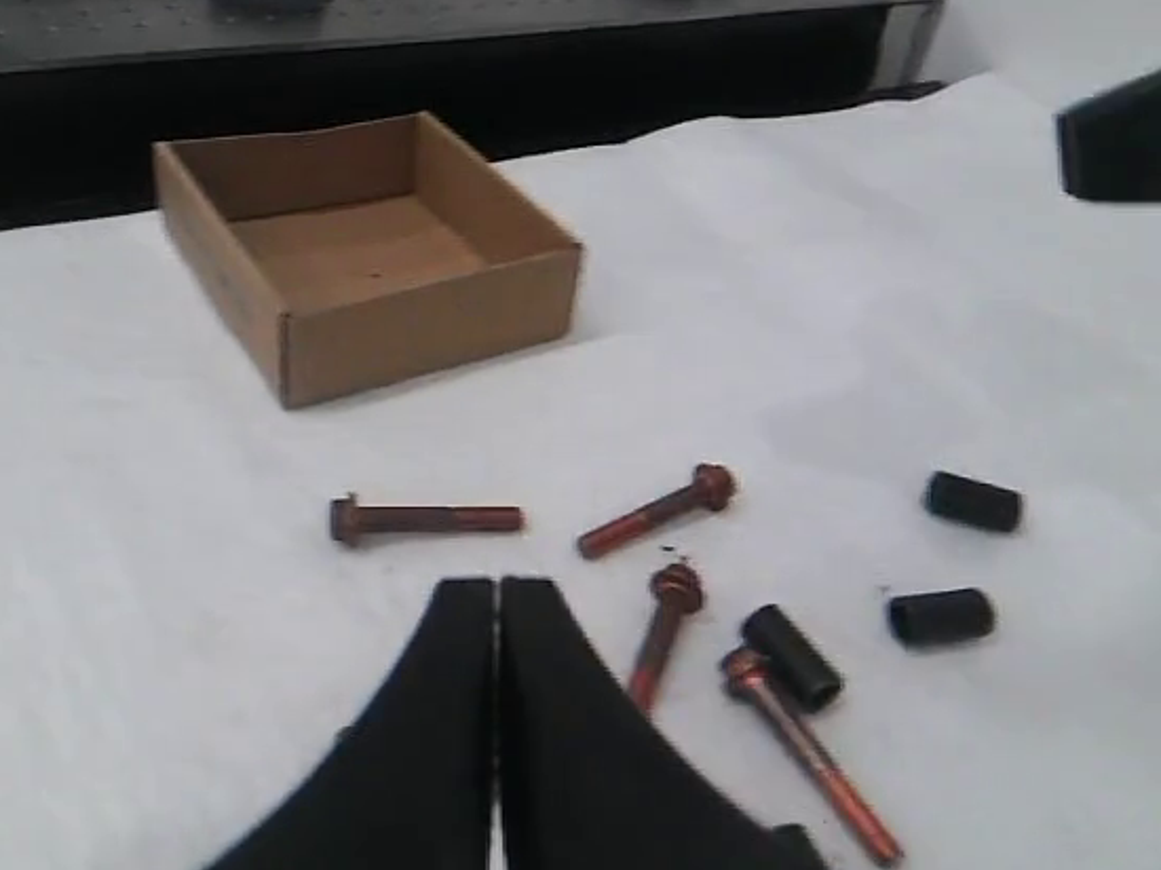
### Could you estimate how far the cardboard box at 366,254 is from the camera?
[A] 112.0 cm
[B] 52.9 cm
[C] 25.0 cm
[B] 52.9 cm

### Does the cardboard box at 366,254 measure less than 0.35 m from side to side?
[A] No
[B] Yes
[B] Yes

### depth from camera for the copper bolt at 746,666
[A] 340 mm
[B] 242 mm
[A] 340 mm

